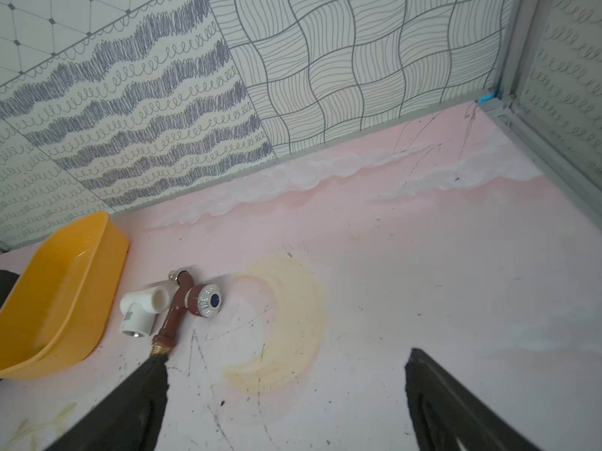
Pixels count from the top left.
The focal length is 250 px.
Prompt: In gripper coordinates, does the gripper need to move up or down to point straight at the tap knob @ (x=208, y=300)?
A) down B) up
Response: A) down

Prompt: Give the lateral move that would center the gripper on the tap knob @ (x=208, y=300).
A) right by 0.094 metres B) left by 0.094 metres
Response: B) left by 0.094 metres

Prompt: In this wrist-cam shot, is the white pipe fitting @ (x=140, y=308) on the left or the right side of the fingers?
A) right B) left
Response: B) left

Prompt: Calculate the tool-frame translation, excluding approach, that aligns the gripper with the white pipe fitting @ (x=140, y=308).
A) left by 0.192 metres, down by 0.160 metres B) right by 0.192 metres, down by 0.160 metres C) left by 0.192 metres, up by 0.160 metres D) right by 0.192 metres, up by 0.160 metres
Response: A) left by 0.192 metres, down by 0.160 metres

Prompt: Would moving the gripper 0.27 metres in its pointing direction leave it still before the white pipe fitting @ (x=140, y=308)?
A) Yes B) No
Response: B) No

